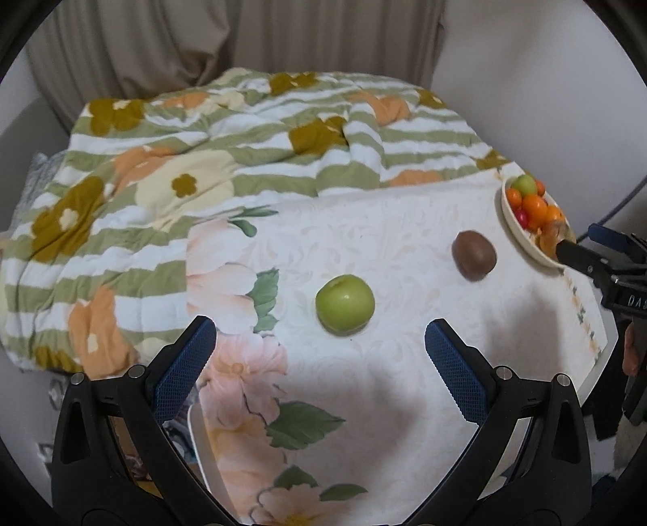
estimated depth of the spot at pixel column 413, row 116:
824 millimetres.
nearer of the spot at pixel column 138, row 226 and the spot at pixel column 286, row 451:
The spot at pixel column 286, row 451.
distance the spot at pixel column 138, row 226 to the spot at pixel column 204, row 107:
481 millimetres.
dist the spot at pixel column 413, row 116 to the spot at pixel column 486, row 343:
872 millimetres.
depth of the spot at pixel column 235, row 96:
780 millimetres.
